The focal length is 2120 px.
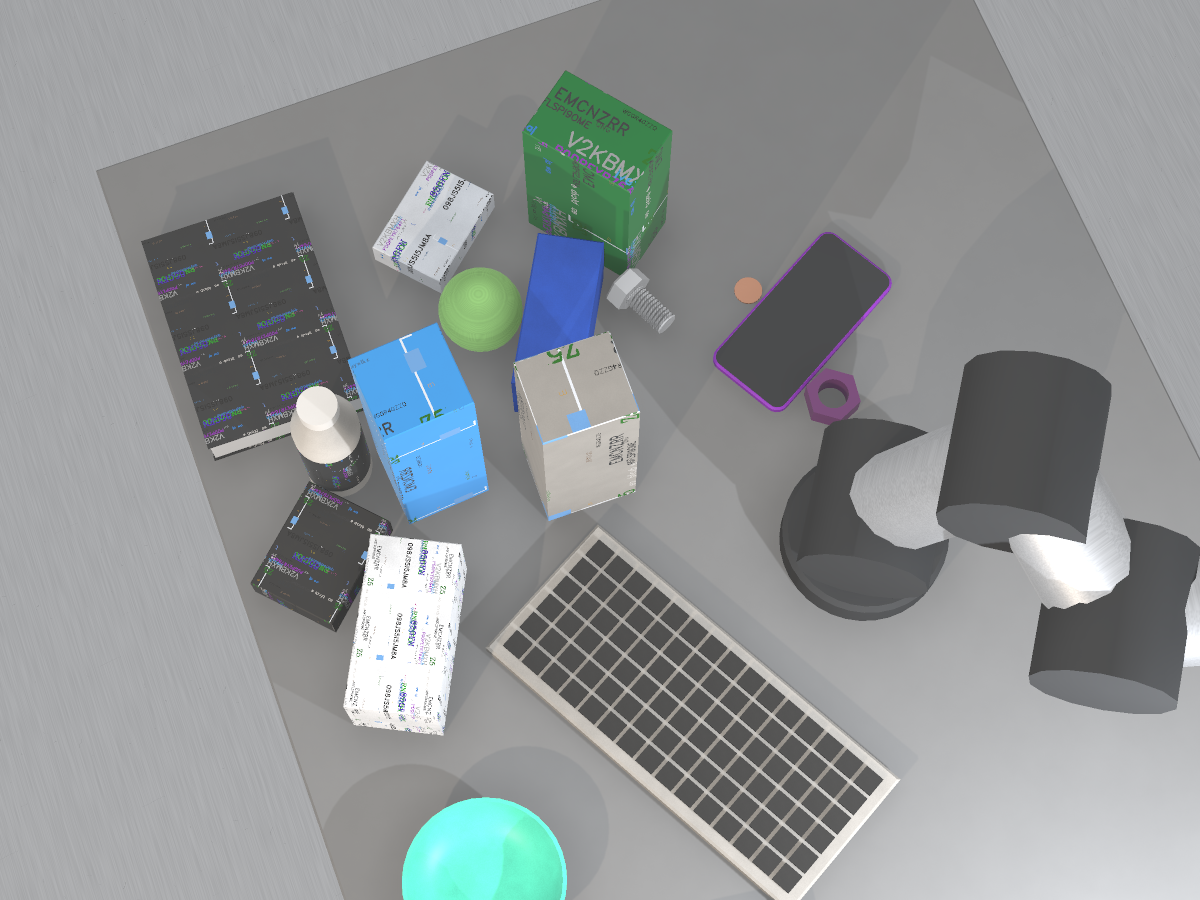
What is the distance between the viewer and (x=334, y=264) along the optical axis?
1725 mm

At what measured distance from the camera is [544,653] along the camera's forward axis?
5.278 feet

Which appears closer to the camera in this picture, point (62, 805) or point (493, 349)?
point (493, 349)

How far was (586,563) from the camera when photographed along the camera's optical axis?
1630mm

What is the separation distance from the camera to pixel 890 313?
1.712m

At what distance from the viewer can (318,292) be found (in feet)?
5.523

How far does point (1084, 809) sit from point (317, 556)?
61.0 centimetres

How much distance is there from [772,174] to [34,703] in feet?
3.582

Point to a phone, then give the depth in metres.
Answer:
(802, 321), 1.701 metres

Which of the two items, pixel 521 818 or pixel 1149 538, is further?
pixel 521 818

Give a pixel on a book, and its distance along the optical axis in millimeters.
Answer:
[249,321], 1676 millimeters

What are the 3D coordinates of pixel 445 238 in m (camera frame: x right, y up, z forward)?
(-0.124, 0.170, 1.703)

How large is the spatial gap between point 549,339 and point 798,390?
8.18 inches

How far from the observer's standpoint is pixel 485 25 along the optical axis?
8.521 ft

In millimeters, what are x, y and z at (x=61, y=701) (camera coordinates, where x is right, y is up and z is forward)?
(-595, -278, 2340)

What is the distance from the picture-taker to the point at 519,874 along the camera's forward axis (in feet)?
5.153

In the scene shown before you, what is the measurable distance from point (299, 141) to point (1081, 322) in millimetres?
658

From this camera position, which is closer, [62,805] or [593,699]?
[593,699]

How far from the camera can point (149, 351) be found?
8.090ft
